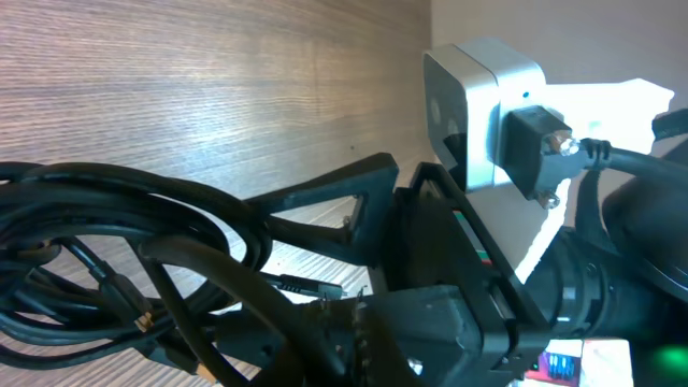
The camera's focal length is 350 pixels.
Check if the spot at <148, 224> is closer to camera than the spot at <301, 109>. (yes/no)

yes

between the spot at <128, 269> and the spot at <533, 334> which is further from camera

spot at <128, 269>

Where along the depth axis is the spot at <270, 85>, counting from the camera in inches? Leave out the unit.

14.6

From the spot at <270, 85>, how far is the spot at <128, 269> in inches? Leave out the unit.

8.7

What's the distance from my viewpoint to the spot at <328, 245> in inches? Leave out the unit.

7.3

